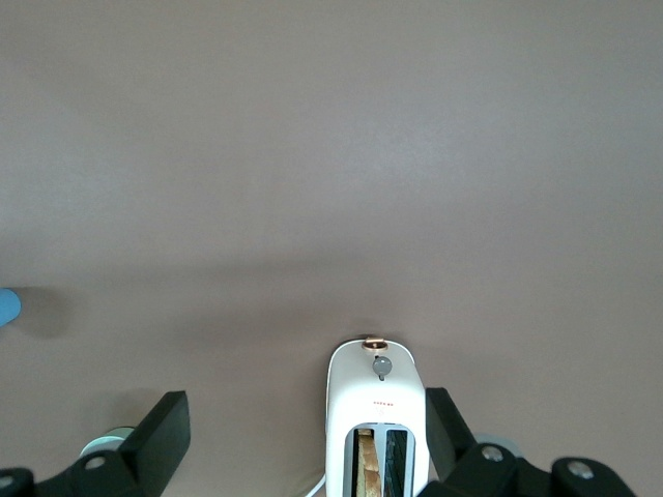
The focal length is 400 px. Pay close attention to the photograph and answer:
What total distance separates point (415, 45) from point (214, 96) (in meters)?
0.309

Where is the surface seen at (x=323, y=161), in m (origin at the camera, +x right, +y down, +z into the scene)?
(-0.016, -0.136, 0.613)

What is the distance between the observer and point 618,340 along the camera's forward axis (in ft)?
2.086

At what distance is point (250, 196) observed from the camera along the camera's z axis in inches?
24.57

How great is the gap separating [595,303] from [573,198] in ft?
0.567

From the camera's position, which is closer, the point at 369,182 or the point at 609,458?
the point at 369,182

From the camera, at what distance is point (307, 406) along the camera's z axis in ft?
2.205

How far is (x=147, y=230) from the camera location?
0.638 metres

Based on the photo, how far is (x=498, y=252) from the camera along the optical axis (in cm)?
62.3

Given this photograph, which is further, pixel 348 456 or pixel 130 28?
pixel 130 28

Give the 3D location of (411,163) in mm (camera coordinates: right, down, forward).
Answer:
(118, -132, 609)

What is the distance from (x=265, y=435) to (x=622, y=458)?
599 mm

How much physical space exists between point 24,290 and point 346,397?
1.855ft

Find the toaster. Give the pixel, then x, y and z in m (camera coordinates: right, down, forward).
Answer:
[377,414], at (0.052, 0.199, 0.483)

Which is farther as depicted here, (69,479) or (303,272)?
(303,272)

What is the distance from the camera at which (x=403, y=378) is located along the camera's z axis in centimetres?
51.4

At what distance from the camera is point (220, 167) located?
24.38 inches

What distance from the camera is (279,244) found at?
634 mm
